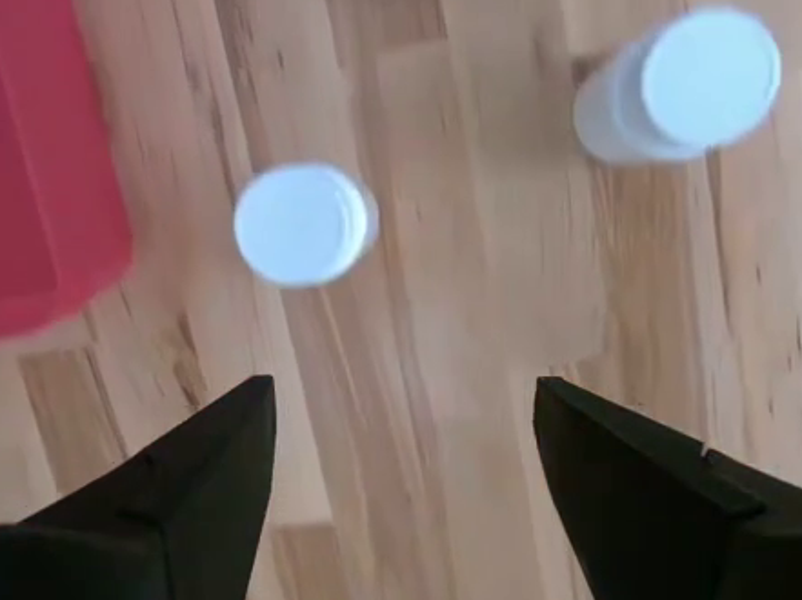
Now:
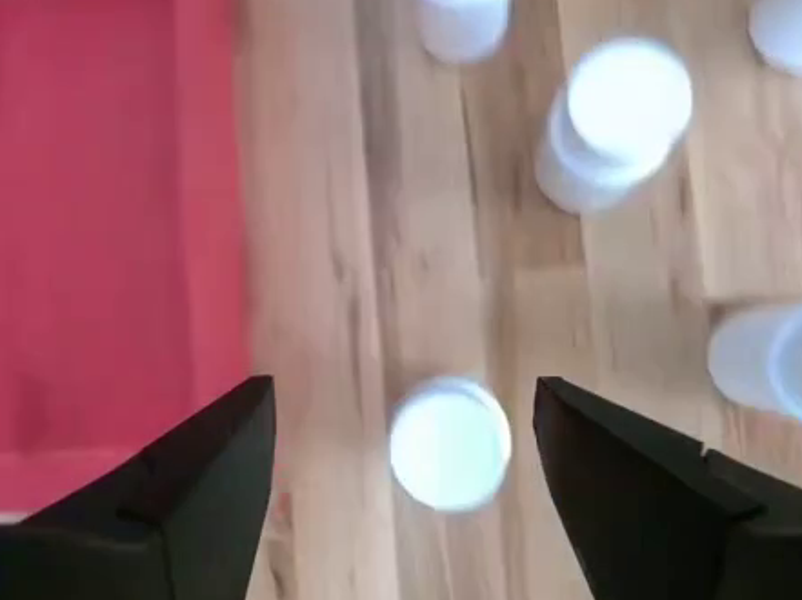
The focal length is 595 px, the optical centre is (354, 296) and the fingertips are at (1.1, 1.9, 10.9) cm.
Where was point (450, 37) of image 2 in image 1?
out of view
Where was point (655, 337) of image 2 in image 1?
[520, 104]
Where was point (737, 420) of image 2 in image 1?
[606, 179]
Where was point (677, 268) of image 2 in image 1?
[539, 27]
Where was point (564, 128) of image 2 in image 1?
out of view
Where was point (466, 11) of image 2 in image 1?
out of view
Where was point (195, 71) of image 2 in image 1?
out of view
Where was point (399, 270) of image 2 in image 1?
[255, 67]
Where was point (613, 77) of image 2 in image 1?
out of view
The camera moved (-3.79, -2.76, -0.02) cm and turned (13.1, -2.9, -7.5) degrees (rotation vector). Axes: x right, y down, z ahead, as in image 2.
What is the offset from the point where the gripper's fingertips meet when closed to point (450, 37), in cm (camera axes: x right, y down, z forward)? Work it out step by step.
In image 1: out of view, so can't triangulate
Depth: about 23.9 cm
Right of the camera = (x - centre x) * depth / focal length = (450 - 354) * 23.9 / 595 = 3.9 cm
Down from the camera = (y - centre y) * depth / focal length = (37 - 296) * 23.9 / 595 = -10.4 cm
From the fingertips = (right, down, depth) - fingertips = (3.9, -10.4, 23.9) - (1.1, 1.9, 10.9) = (2.8, -12.3, 13.0) cm
If I closed now, would that point be between the fingertips? no
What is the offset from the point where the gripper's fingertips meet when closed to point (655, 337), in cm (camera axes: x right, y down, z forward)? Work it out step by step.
In image 1: (520, 104)
Lens distortion: small
With the camera's turn undone = (520, 104) rotated by (-13.1, 2.9, 7.5) degrees = (560, 268)
Disparity in x = 560 - 655 = -95 px
Pixels from centre = 560 - 354 = 206 px
Depth = (focal length * move right - pixels from centre * move ahead) / disparity = (595 * (-3.79) - 206 * (-0.02)) / (-95) = (-2255.05 - (-4.12)) / (-95) = -2250.93 / (-95) = 23.7 cm
Right of the camera: about 12.1 cm
Down from the camera: about 1.6 cm
From the fingertips = (right, down, depth) - fingertips = (12.1, 1.6, 23.7) - (1.1, 1.9, 10.9) = (11.0, -0.3, 12.8) cm
If I closed now, would that point be between the fingertips? no
